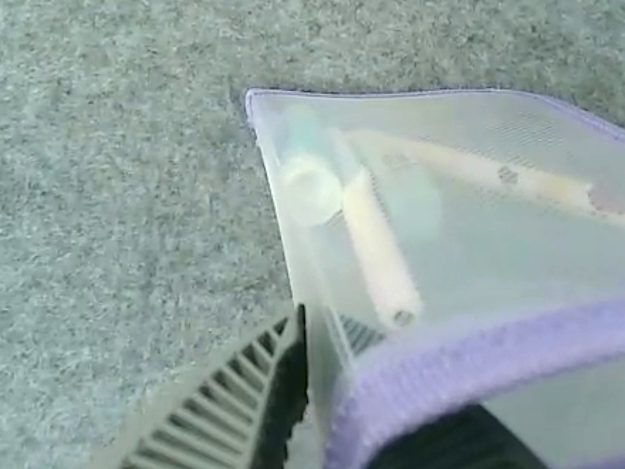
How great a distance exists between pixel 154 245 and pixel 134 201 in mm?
21

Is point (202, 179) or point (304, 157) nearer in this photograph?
point (304, 157)

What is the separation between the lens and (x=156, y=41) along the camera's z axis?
0.283m

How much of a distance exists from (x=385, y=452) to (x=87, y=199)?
0.717 feet

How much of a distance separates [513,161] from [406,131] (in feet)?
0.150

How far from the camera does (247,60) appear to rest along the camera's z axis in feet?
0.928

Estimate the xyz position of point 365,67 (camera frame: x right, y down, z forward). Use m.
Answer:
(0.024, -0.074, 0.284)

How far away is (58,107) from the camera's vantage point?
0.281 meters

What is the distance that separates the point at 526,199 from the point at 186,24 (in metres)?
0.163

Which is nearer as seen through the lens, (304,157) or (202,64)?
(304,157)

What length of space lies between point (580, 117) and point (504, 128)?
4.5 centimetres

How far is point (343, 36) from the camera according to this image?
0.934 feet

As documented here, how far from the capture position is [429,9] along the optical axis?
28.6 cm

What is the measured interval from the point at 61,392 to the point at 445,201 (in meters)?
0.174

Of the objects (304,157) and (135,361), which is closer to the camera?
(304,157)

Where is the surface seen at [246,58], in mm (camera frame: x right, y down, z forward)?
(-29, -77, 283)

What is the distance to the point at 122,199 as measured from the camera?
0.913ft

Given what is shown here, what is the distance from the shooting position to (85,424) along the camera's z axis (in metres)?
0.272

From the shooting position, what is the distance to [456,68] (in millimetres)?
284

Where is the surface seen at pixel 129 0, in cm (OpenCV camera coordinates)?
(-7.9, -10.2, 28.4)

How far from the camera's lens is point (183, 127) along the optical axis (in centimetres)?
28.1
